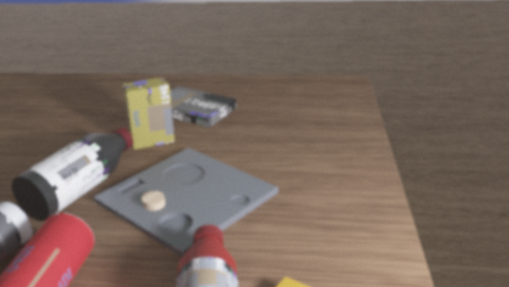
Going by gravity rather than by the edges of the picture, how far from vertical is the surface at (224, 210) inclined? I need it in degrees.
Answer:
89
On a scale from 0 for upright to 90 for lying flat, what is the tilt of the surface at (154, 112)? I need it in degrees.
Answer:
0
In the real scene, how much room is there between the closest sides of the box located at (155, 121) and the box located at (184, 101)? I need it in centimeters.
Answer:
4
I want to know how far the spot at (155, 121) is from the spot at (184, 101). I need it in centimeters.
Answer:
12
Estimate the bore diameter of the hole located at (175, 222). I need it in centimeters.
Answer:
4
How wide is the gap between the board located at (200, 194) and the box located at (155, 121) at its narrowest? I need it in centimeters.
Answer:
4
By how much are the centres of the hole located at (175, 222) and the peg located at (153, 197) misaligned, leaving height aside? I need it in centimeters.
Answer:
5
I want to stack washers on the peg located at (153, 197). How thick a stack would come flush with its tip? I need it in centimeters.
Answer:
1
